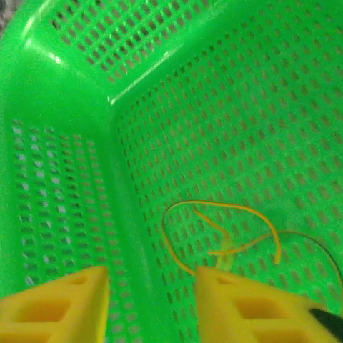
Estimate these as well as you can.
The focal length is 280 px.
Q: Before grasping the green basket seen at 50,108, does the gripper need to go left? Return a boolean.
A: true
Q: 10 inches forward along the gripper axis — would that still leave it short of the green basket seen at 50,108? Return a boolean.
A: false
